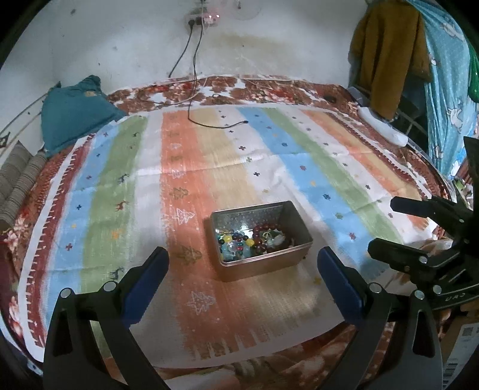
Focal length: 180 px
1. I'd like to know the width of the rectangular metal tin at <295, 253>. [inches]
around 4.4in
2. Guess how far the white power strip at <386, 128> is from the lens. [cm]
around 79.0cm
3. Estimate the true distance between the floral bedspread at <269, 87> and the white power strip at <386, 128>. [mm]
around 748mm
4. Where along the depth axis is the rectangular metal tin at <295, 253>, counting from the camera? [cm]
around 25.6cm
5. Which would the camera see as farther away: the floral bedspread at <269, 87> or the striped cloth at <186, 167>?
the floral bedspread
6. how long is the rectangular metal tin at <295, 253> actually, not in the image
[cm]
around 16.6cm
